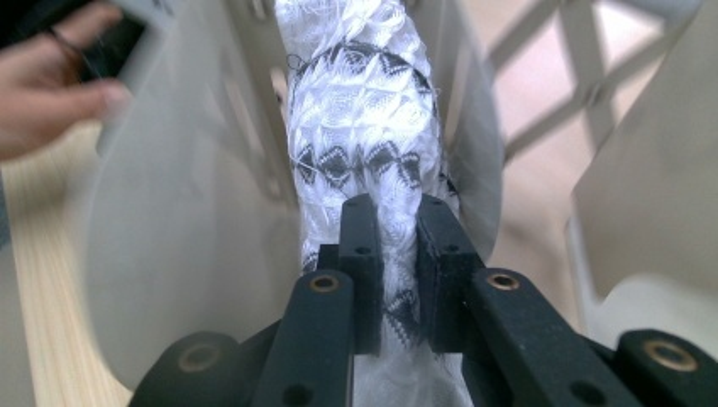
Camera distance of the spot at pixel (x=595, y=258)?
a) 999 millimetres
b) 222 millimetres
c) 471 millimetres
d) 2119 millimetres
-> b
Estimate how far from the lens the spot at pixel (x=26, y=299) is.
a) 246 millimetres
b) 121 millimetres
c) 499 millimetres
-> a
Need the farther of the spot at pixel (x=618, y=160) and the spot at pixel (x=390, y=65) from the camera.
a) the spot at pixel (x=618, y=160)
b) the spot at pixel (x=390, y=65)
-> a
